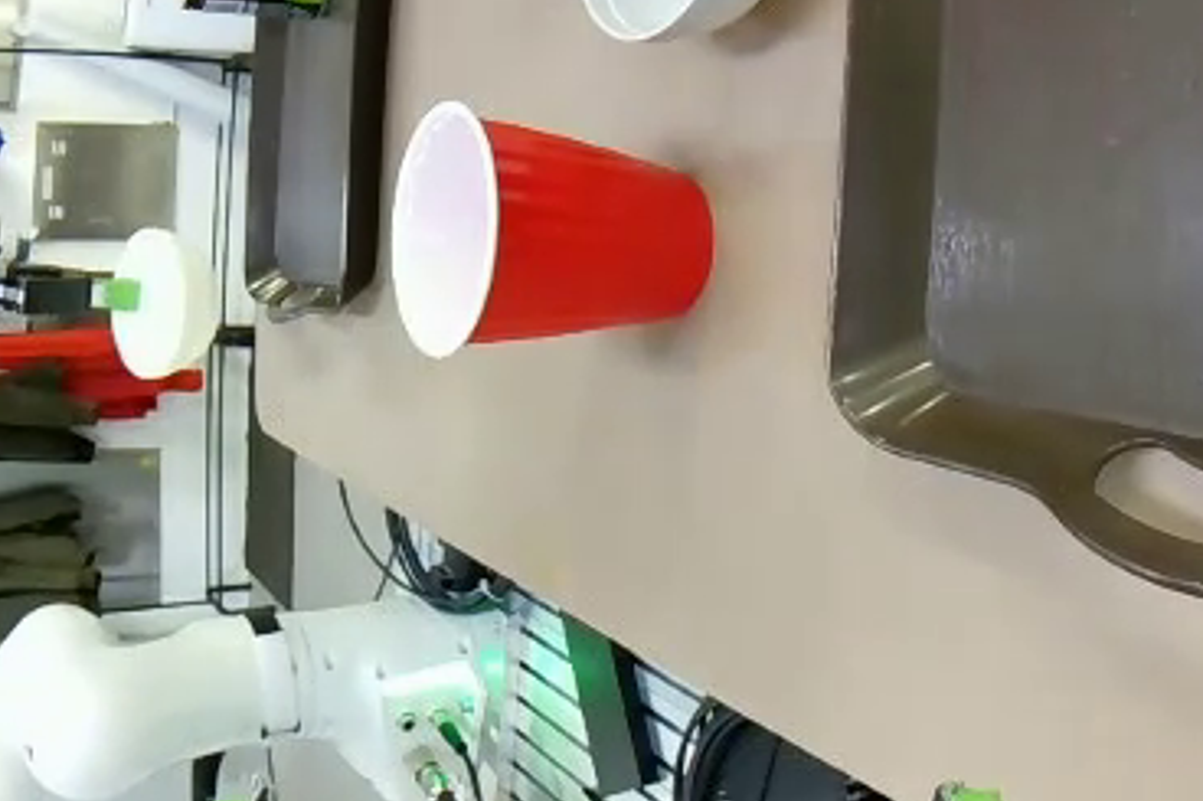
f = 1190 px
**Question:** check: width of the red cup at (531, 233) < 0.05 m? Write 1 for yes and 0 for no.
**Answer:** 0

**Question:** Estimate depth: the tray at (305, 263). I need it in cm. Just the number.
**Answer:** 92.8

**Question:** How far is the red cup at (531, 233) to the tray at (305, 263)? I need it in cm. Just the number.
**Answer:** 55.9

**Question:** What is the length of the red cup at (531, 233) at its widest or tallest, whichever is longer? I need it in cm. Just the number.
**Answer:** 13.1

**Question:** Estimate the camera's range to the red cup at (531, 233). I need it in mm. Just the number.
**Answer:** 415

